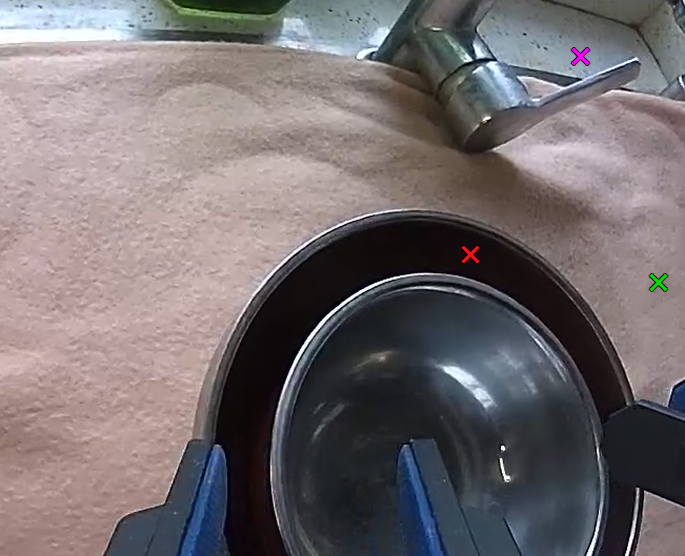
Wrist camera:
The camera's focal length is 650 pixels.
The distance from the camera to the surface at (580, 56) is 19.0 inches.
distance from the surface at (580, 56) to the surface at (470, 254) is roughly 14.6 inches
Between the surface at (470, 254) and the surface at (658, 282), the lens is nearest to the surface at (470, 254).
